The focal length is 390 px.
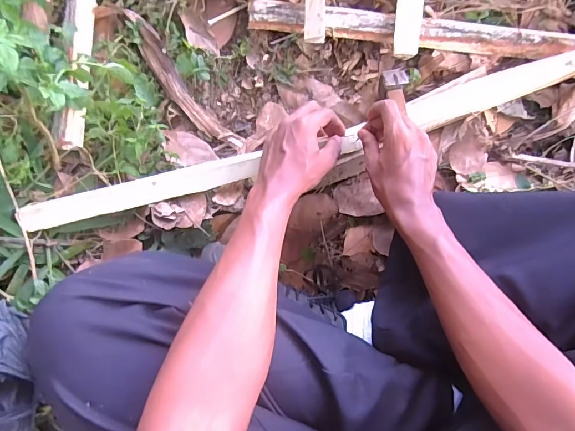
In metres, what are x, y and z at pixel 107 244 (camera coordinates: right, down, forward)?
(-0.228, 0.037, 0.507)

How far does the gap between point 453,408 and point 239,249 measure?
0.29m

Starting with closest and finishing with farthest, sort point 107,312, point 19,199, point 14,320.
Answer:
point 107,312
point 14,320
point 19,199

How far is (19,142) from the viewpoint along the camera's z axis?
511mm

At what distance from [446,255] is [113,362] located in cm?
30.6

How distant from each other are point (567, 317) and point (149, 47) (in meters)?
0.58

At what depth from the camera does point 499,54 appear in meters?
0.53

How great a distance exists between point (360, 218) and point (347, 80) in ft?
0.68

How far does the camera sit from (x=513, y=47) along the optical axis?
1.720 feet

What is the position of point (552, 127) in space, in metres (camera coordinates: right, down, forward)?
(0.348, -0.116, 0.492)

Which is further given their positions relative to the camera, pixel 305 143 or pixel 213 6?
pixel 213 6

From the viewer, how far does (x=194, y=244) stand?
0.52 meters

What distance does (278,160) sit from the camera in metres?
0.43

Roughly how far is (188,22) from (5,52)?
27.8 centimetres

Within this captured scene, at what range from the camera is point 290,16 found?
1.760 feet

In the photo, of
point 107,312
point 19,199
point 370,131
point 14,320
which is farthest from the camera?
point 19,199

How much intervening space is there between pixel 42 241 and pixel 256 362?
344 mm

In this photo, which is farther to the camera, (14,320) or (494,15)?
(494,15)

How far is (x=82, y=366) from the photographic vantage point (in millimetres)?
314

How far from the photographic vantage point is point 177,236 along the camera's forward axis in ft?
1.69

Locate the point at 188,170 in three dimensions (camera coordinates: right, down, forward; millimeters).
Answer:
(-123, -56, 493)

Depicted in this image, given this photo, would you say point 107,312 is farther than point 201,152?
No

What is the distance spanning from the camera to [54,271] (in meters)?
0.49
